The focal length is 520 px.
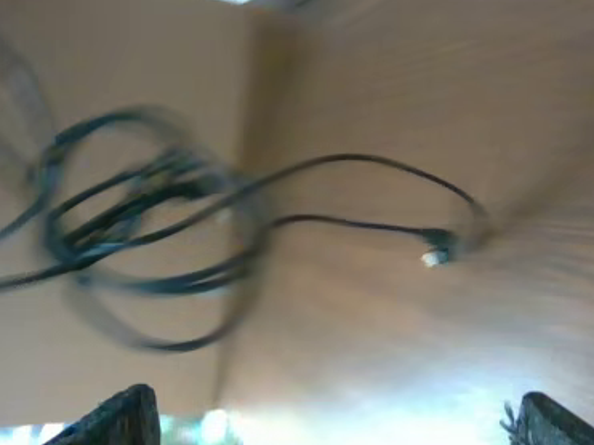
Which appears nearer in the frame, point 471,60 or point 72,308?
point 471,60

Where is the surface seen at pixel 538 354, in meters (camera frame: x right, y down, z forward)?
(0.168, 0.092, 0.347)

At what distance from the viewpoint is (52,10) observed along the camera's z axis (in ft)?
2.957

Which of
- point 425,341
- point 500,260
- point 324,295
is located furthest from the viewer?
point 324,295

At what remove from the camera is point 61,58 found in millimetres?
911

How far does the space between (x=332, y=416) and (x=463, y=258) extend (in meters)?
0.287

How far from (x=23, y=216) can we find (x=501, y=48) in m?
0.811

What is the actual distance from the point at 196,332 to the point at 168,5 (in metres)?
0.612

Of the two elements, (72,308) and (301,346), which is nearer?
(301,346)

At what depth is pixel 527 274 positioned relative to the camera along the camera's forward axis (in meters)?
0.361

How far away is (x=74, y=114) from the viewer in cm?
92.5

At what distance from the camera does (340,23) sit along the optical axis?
66.8 centimetres

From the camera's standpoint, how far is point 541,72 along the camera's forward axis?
0.362 m

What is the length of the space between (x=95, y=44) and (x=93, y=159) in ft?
0.650

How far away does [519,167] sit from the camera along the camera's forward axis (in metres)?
0.376

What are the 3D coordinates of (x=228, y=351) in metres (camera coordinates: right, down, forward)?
(-0.126, 0.242, 0.988)

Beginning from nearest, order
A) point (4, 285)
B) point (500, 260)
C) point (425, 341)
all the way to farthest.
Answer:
point (500, 260) → point (425, 341) → point (4, 285)

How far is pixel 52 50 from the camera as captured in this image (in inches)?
35.66

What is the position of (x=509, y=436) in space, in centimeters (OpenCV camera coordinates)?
(15.5, 15.6, 36.4)

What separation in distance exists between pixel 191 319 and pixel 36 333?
263 mm

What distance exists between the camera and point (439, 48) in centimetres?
47.6

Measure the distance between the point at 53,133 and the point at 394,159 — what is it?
2.119ft

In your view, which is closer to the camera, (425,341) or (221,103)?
(425,341)
